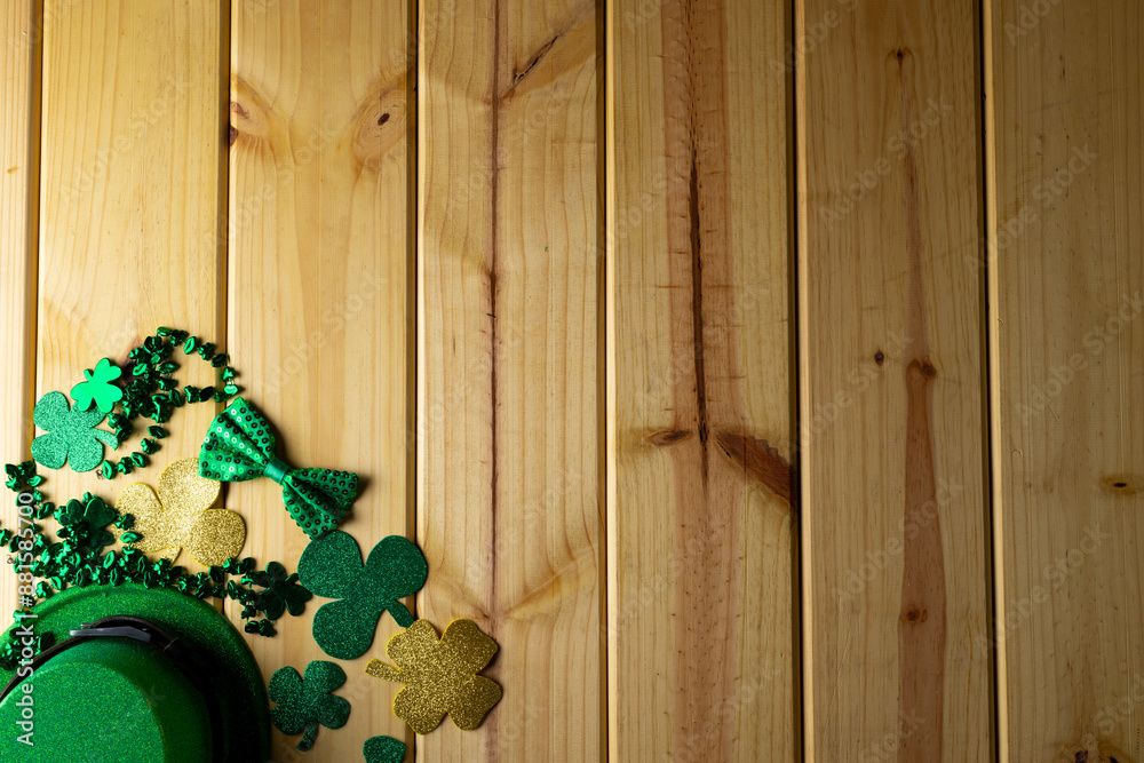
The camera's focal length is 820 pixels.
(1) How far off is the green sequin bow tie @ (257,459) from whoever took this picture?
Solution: 0.582m
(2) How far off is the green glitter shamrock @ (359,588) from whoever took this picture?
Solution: 0.593m
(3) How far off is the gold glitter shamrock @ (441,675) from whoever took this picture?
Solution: 0.589m
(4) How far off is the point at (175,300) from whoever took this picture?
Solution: 0.605m
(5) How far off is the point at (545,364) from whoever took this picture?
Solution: 0.606m
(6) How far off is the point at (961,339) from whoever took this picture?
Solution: 0.618m
